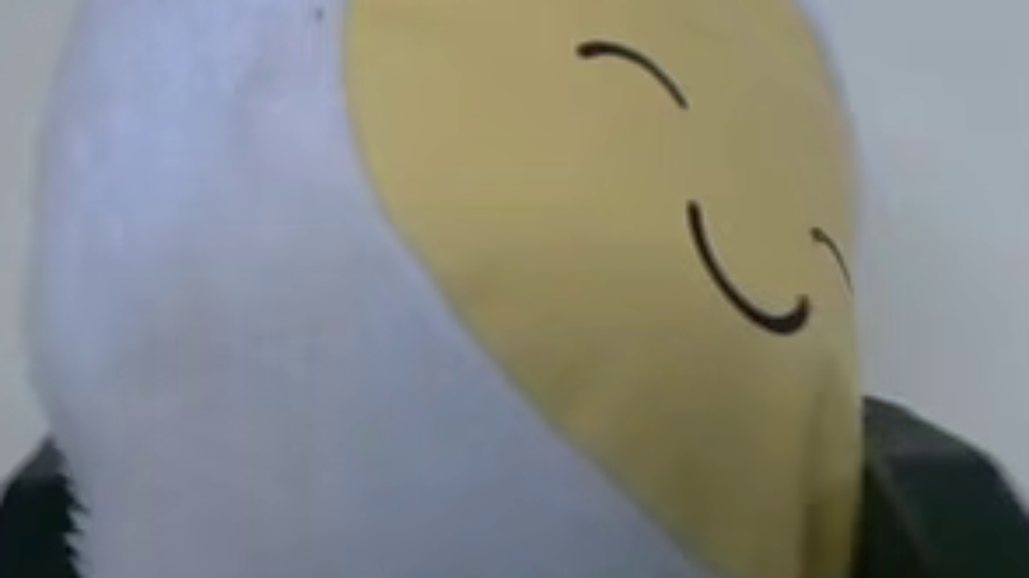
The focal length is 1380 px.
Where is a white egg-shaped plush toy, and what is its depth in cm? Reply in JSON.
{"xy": [453, 366], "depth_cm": 6.3}
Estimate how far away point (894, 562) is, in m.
0.071
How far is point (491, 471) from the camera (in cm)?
6.4
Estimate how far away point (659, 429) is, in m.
0.068
